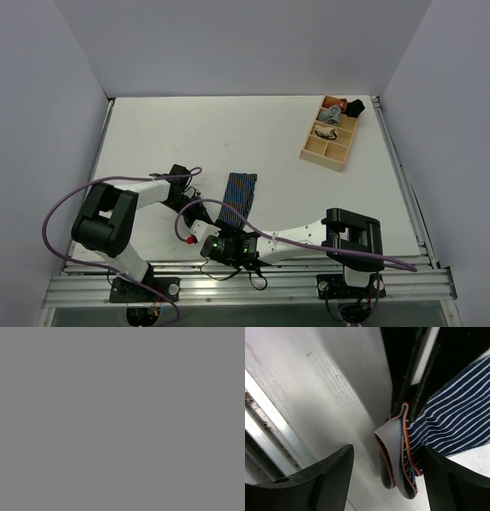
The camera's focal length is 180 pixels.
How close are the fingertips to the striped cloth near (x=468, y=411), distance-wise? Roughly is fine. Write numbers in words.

ten centimetres

